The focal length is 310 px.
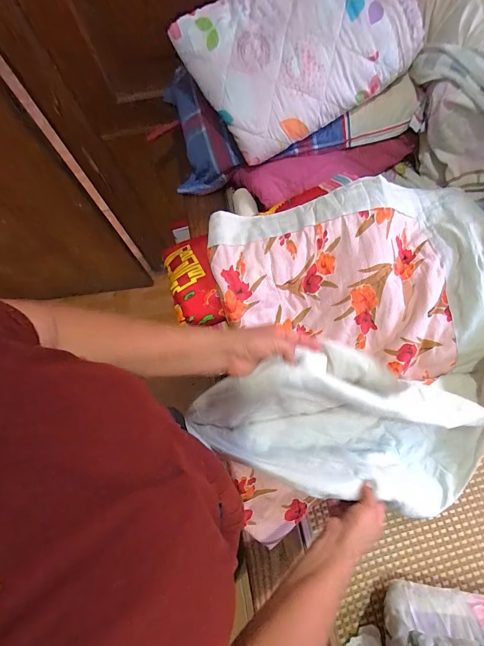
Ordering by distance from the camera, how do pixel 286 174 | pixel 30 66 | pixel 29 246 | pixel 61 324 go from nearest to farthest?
pixel 61 324
pixel 286 174
pixel 30 66
pixel 29 246

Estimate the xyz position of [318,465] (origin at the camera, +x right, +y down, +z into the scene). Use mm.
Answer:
(128, 236, 468)

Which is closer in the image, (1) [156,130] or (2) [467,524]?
(2) [467,524]

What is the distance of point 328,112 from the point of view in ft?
2.44

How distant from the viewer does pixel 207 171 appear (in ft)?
2.92

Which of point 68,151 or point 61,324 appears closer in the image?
point 61,324

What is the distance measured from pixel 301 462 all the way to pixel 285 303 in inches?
11.96

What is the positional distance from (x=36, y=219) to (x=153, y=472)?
4.263ft

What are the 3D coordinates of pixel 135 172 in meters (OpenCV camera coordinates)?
(-0.318, -0.461, 1.151)

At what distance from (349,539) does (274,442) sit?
8.44 inches

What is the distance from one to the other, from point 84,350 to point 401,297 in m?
0.51

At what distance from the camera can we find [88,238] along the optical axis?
138.7cm

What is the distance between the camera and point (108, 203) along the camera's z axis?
1305 mm

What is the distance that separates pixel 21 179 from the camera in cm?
116.6

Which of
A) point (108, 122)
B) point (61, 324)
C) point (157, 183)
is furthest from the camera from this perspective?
point (157, 183)

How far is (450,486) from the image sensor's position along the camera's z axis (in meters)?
0.49

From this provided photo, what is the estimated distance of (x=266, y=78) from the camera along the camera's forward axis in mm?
711

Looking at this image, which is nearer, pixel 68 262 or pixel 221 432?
pixel 221 432

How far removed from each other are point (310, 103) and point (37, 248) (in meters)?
1.11

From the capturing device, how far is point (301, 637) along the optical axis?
25.2 cm

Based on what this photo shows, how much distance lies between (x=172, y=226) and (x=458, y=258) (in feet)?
3.56

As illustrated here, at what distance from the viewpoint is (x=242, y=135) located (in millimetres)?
749

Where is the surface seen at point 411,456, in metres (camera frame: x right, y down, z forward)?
(0.329, 0.260, 0.529)
